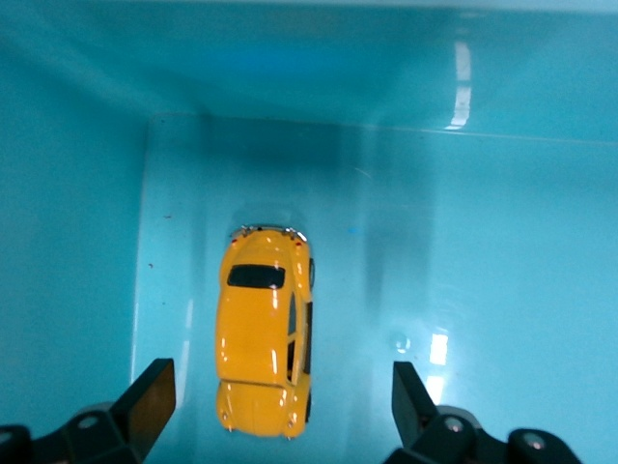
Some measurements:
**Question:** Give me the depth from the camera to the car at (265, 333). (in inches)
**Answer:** About 6.4 in from the camera.

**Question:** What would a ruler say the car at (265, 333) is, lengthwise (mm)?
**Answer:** Approximately 98 mm.

